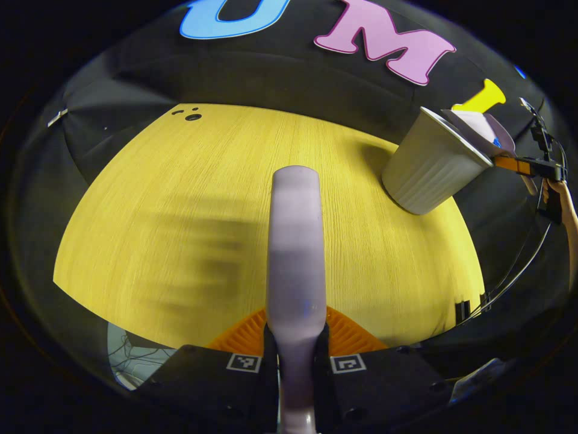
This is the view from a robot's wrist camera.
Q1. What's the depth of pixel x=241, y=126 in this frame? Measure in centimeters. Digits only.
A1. 48.6

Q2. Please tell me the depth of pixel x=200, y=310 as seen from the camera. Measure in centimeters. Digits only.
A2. 22.4

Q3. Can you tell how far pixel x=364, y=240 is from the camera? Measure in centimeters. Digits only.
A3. 34.5

